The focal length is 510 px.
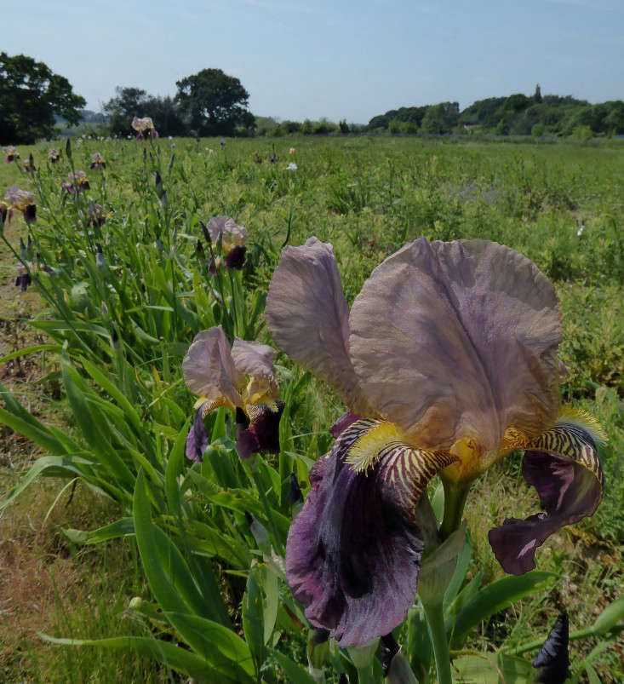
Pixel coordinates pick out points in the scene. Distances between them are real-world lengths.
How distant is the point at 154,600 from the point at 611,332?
3093 millimetres

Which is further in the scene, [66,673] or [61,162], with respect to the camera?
[61,162]

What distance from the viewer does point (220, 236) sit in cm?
296

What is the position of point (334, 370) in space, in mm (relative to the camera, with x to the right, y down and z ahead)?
(41, 54, 953)

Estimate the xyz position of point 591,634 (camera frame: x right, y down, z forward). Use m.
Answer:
(0.73, 0.76, 1.33)

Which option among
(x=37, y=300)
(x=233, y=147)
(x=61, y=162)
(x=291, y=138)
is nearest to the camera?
(x=37, y=300)

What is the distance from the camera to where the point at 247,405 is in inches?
65.9

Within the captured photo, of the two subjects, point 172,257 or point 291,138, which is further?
point 291,138

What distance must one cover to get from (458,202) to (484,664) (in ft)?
18.9

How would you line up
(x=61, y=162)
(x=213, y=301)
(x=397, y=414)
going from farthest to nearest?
(x=61, y=162)
(x=213, y=301)
(x=397, y=414)

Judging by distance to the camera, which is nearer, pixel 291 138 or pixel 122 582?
pixel 122 582

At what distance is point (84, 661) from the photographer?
1.49 meters

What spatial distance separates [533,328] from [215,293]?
2.54m

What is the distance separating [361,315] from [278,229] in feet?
16.4

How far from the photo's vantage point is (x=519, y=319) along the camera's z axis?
79cm

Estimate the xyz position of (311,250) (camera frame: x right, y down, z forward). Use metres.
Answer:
(0.00, -0.18, 0.98)

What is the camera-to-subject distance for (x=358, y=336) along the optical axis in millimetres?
804

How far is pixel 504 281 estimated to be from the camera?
789 mm

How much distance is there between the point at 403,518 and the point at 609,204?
852 cm

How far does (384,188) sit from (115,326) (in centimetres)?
568

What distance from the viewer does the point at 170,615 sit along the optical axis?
131cm

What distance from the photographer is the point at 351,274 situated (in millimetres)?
4395

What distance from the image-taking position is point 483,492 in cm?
238
